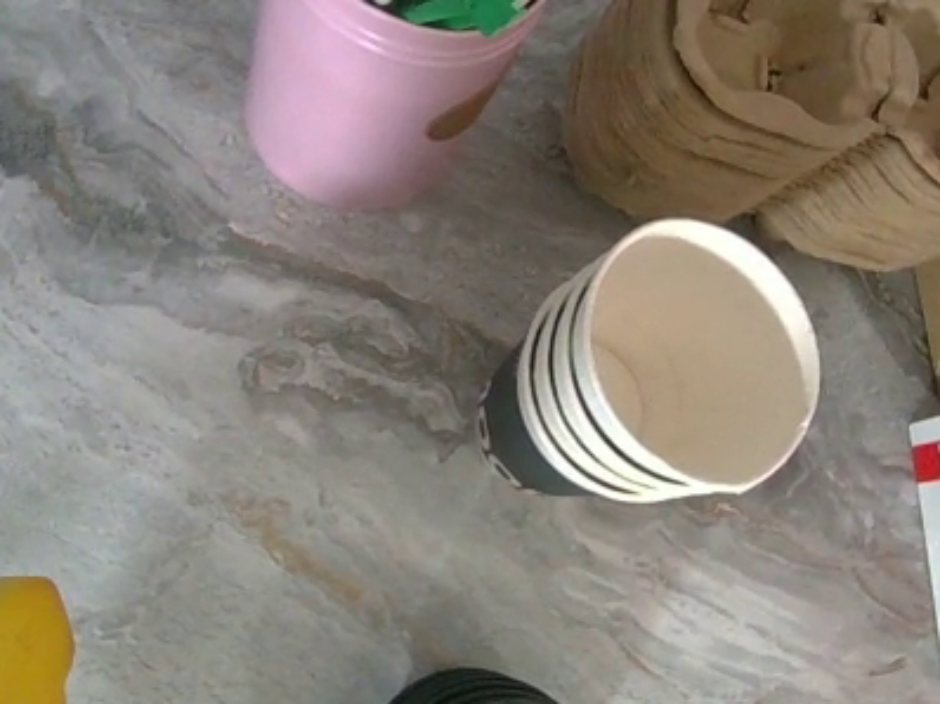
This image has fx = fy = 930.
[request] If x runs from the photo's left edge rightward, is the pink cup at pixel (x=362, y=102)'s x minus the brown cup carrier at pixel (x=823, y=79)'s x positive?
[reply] No
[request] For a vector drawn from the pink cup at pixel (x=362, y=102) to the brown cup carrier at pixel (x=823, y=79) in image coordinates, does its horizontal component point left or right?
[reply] Right
